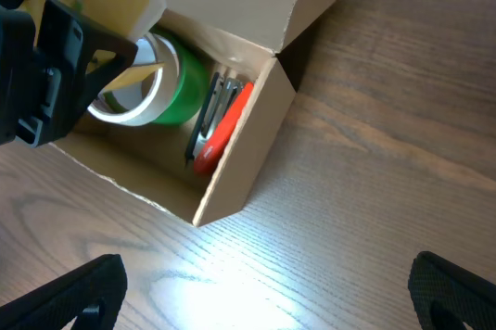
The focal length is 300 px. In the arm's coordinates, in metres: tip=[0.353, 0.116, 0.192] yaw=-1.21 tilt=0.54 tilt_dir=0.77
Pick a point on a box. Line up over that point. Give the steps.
Box: at (240, 31)
Going straight down, the gripper lands at: (315, 214)
Gap right in the picture ≈ -0.041 m
Gap up in the picture ≈ 0.134 m
Picture right, in the arm's axes = (cos(yaw), sin(yaw)) = (cos(-1.21), sin(-1.21)) = (0.353, -0.936)
Picture up, in the arm's axes = (-sin(yaw), cos(yaw)) = (0.936, 0.353)
Move = gap right × picture right + gap up × picture up = -0.041 × (0.353, -0.936) + 0.134 × (0.936, 0.353) = (0.111, 0.086) m
Target = tip + move = (0.353, 0.116) + (0.111, 0.086) = (0.464, 0.202) m
Distance to move = √(0.111² + 0.086²) = 0.140 m
Already lined up (within 0.02 m)? 0.140 ≥ 0.02, so no
